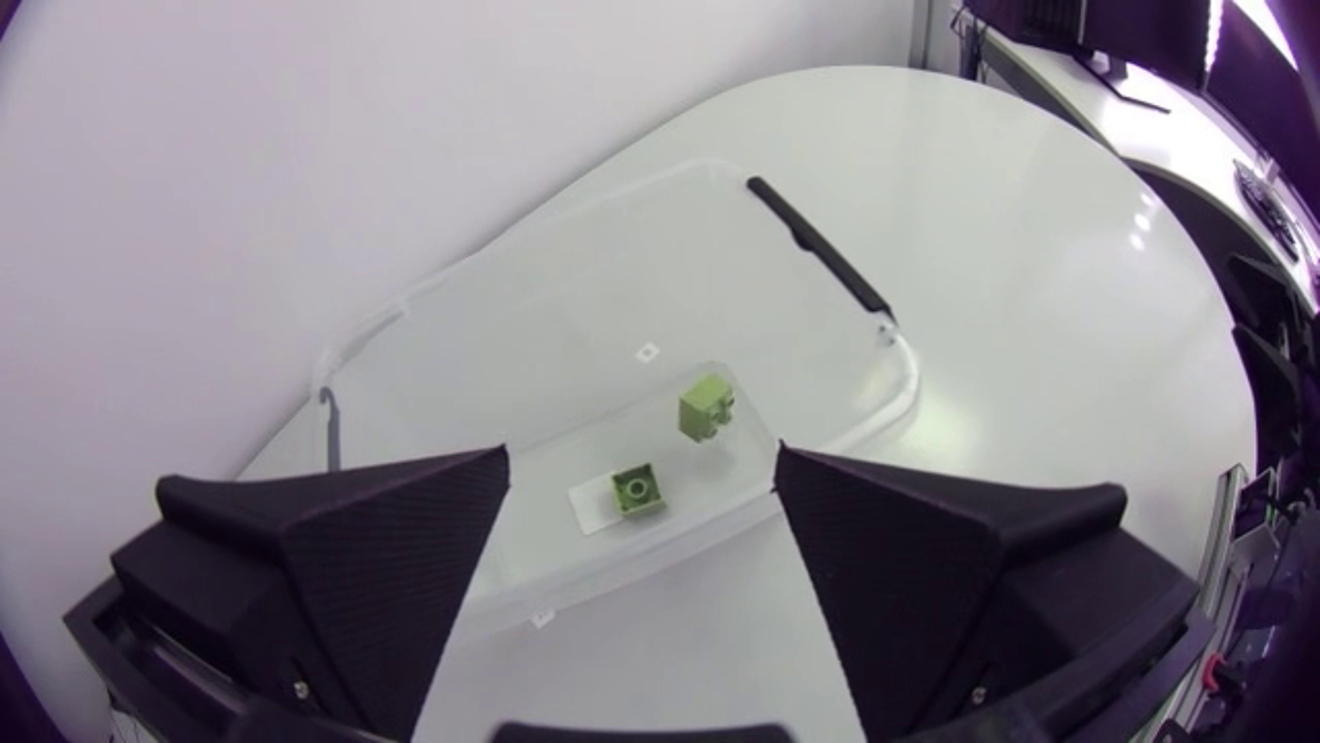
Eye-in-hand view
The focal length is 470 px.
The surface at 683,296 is 93 millimeters above the table.
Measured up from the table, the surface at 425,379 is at 126 millimeters.
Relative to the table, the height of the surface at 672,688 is 0 millimeters.
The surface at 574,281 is 136 millimeters above the table.
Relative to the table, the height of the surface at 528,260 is 162 millimeters.
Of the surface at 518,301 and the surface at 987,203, the surface at 987,203 is lower.
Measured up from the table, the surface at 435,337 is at 145 millimeters.
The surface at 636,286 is 114 millimeters above the table.
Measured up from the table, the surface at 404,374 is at 138 millimeters.
